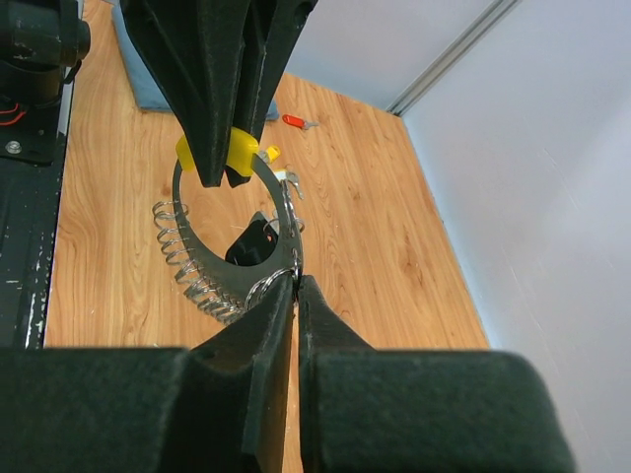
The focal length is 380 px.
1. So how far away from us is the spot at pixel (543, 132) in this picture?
Around 717 millimeters
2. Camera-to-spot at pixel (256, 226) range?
Around 174 millimeters
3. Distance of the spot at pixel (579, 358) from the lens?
Around 630 millimeters
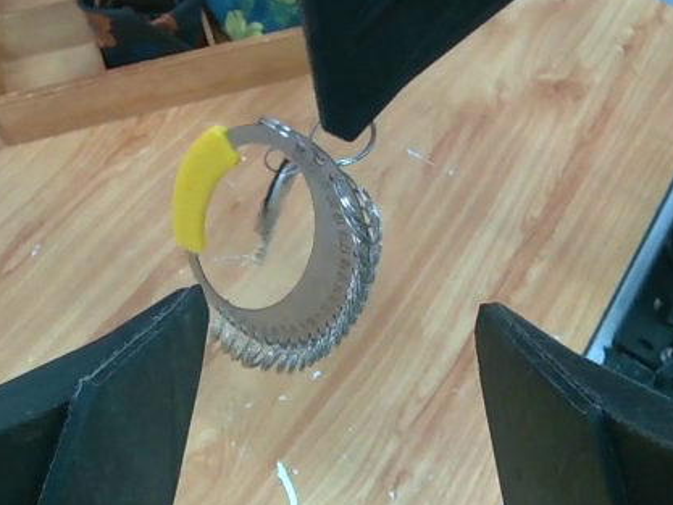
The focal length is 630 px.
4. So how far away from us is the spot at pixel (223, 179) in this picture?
Around 478 millimeters
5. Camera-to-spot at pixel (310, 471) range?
Around 384 millimeters
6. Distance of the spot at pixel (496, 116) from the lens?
Around 515 millimeters
